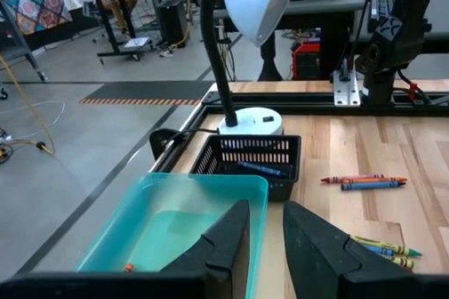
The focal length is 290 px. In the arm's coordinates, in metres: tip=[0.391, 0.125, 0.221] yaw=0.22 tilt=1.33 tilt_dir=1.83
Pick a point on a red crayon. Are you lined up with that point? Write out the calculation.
Red crayon: pixel (332, 179)
Going straight down, the gripper lands: below the picture
Offset right in the picture ≈ 0.102 m
Offset up in the picture ≈ 0.272 m
Picture right, in the arm's axes = (cos(yaw), sin(yaw)) = (cos(0.22), sin(0.22)) = (0.976, 0.218)
Picture up, in the arm's axes = (-sin(yaw), cos(yaw)) = (-0.218, 0.976)
Move = offset right × picture right + offset up × picture up = 0.102 × (0.976, 0.218) + 0.272 × (-0.218, 0.976) = (0.040, 0.288) m
Goal = tip + move = (0.391, 0.125) + (0.040, 0.288) = (0.431, 0.413) m
Length of the move = √(0.040² + 0.288²) = 0.291 m
Lined up (within 0.02 m)? 0.291 ≥ 0.02, so no
